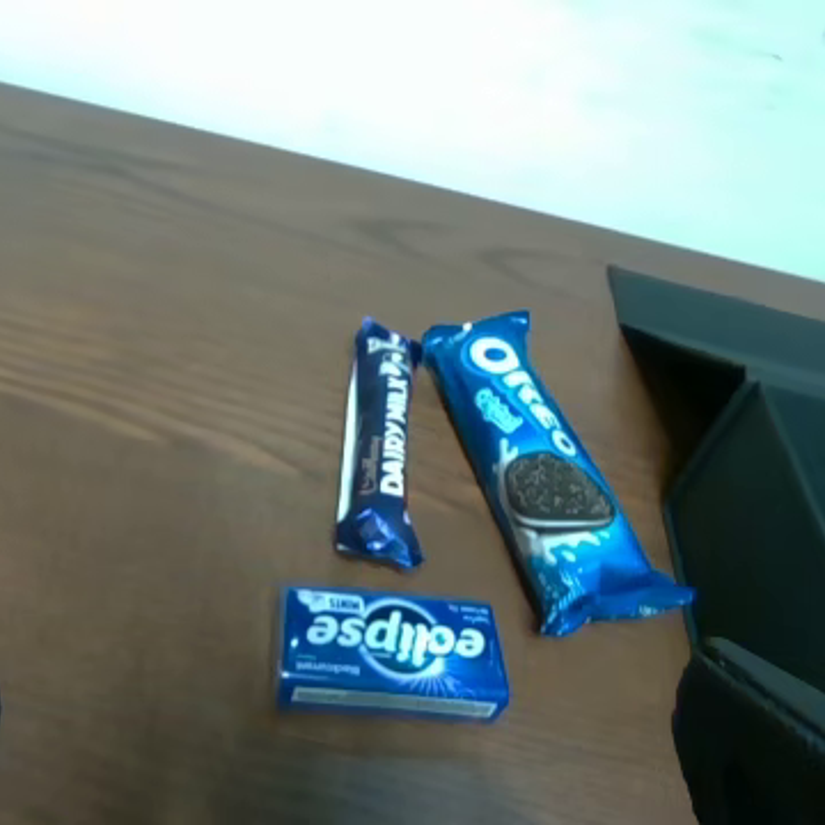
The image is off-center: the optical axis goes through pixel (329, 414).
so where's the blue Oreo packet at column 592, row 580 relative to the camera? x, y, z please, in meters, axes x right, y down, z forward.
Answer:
(0.095, 0.061, 0.270)
